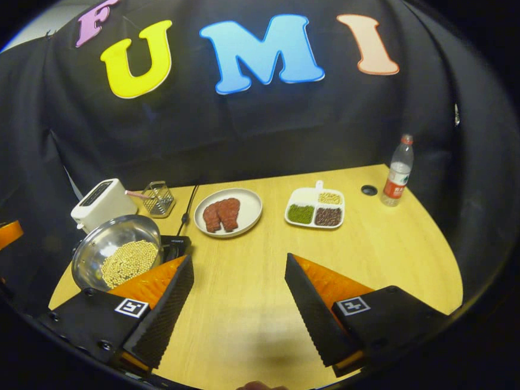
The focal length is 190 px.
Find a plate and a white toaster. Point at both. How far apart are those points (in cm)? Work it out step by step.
Plate: pixel (249, 212), depth: about 54.7 cm
White toaster: pixel (106, 203), depth: about 50.7 cm
Difference in the image plane: about 45.8 cm
Depth difference = 54.7 - 50.7 = 4.0 cm
Straight-line distance = sqrt(difference in the image plane^2 + depth difference^2) = sqrt(45.8^2 + 4.0^2) = 46.0 cm
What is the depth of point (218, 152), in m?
0.684
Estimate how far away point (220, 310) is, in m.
0.296
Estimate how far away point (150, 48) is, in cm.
46.7
